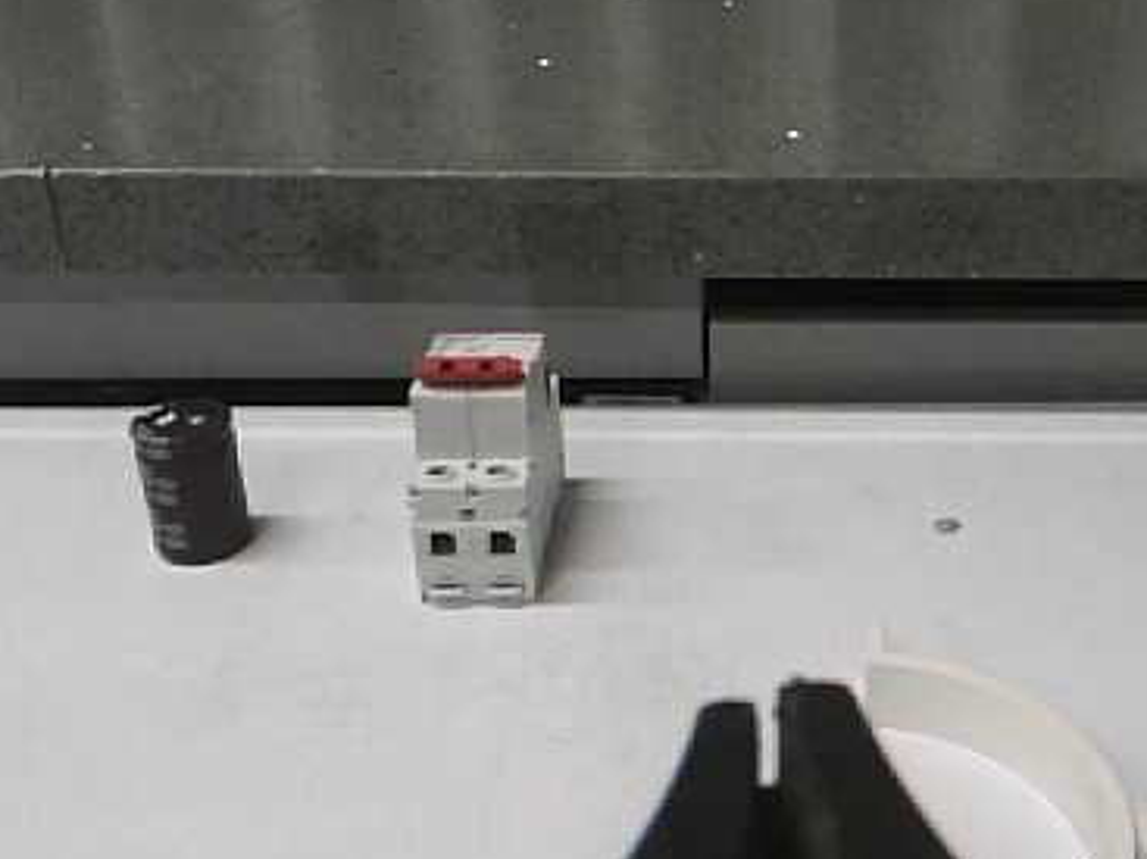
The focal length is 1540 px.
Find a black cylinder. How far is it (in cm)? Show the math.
Position in the image: (185, 445)
Opposite edges: (175, 401), (210, 560)
Size in pixels = √((210 - 175)² + (560 - 401)²) = 163 px
True size ≈ 5.2 cm
Depth = focal length · true size / size in pixels = 1540 · 5.2 / 163 = 49.1 cm
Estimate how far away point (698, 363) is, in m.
0.59
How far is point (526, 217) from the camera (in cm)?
54.1
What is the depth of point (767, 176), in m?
0.53
